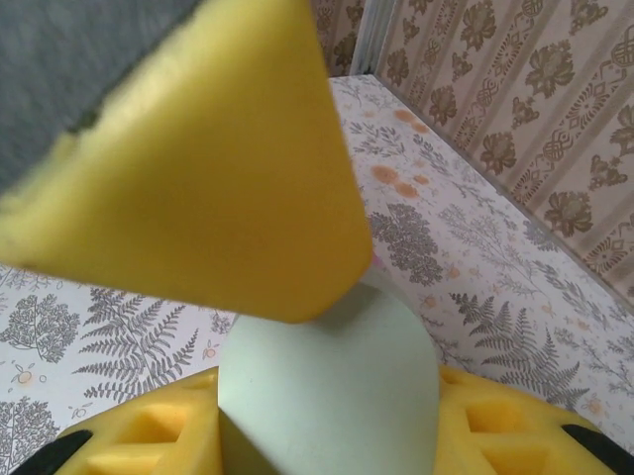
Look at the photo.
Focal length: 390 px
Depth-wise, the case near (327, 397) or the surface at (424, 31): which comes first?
case near (327, 397)
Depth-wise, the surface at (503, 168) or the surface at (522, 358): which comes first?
surface at (522, 358)
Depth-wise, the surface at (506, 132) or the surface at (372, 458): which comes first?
surface at (372, 458)
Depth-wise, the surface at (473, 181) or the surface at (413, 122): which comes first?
surface at (473, 181)
